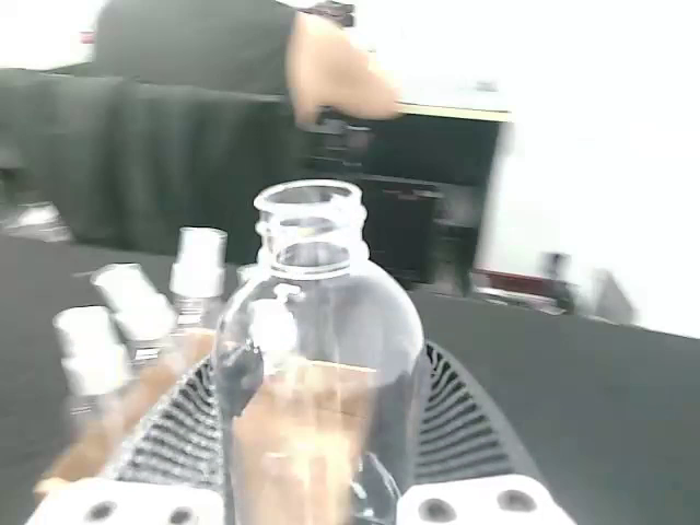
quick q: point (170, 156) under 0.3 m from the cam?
no
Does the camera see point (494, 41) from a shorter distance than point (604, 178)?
no
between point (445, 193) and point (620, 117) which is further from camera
point (445, 193)
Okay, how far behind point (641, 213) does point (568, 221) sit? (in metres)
0.27
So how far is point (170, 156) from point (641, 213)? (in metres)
1.20
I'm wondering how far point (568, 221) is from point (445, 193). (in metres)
0.42
